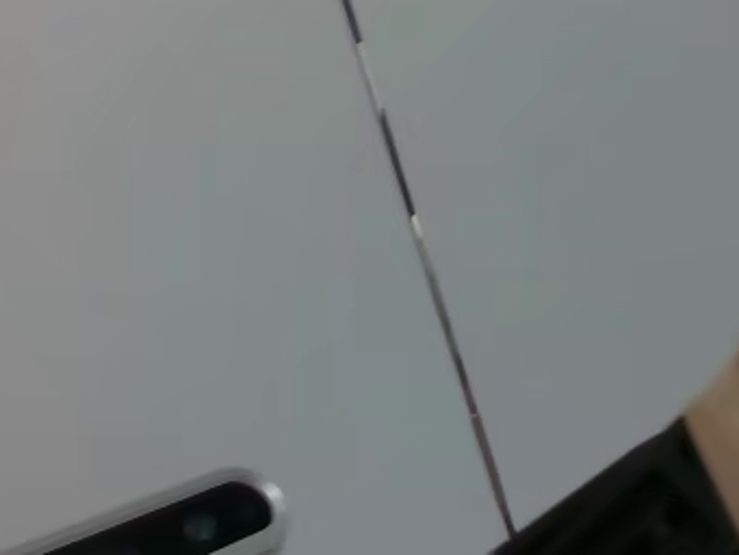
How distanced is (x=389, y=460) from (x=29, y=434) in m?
0.172

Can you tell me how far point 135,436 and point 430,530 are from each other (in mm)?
151

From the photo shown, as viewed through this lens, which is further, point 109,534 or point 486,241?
point 486,241

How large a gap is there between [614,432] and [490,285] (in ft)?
0.318

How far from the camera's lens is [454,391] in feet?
2.121

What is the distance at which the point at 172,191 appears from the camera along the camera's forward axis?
63.8 centimetres

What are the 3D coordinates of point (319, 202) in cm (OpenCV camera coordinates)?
(-2.4, -3.6, 63.6)

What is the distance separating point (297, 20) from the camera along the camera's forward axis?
624 millimetres

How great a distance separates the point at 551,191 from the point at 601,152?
0.031 meters

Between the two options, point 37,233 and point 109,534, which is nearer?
point 109,534

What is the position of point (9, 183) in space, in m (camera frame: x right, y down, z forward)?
(-0.167, -0.045, 0.641)

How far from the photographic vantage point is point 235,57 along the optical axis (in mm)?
628

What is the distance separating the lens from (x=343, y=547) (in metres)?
0.659

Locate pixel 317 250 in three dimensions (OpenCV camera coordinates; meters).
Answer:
(-0.025, -0.013, 0.639)

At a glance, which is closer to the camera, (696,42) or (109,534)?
(109,534)

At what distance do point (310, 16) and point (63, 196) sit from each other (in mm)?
144

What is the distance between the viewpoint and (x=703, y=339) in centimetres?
63.8

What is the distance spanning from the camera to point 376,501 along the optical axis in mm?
656

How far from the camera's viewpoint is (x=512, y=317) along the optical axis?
640mm

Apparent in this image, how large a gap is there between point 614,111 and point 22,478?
0.336 m

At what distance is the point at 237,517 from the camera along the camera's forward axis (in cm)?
34.1
